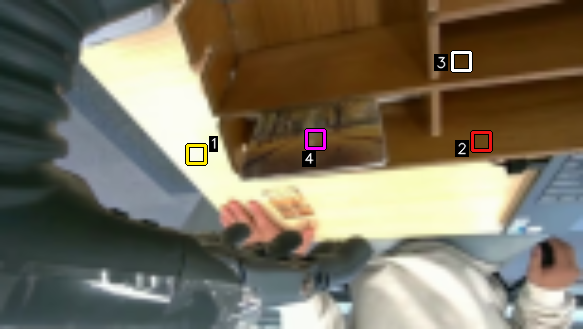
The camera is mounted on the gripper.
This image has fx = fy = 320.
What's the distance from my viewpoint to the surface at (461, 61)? That's 135 millimeters.
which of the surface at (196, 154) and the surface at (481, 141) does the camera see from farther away The surface at (196, 154) is deeper.
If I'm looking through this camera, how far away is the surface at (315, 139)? It's 127 millimeters away.
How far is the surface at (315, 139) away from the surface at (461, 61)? 71 millimeters
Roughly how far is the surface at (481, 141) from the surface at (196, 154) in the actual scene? Estimated: 317 millimeters.
